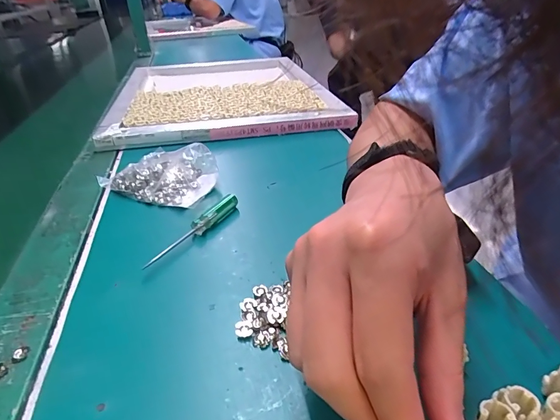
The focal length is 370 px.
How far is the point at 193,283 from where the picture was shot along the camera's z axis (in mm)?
279

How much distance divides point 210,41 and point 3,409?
1344 millimetres

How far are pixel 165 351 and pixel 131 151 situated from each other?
33.8 cm

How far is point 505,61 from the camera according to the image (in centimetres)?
29.6

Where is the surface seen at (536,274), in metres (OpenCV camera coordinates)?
(0.229, 0.058, 0.343)

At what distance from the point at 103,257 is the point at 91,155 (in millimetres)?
229

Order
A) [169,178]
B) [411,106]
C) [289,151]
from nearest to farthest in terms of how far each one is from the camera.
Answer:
1. [411,106]
2. [169,178]
3. [289,151]

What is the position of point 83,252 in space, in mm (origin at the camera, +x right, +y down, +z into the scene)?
(-168, 37, 309)

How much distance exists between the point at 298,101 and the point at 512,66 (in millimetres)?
331

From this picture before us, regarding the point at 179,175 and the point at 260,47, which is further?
the point at 260,47

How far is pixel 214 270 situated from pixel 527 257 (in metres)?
0.279

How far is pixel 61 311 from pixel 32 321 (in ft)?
0.059

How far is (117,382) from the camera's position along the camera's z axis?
0.210 meters

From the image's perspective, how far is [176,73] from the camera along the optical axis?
0.833 meters

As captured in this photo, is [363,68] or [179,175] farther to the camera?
[363,68]

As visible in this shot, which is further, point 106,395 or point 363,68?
point 363,68

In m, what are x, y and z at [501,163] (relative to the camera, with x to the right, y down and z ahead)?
(0.194, -0.041, 0.334)

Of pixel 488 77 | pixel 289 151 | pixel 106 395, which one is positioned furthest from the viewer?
pixel 289 151

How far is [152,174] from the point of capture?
1.306ft

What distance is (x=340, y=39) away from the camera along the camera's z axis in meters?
1.668

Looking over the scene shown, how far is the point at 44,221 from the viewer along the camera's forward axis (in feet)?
1.133

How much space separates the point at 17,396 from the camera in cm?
20.0

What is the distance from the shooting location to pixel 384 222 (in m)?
0.151
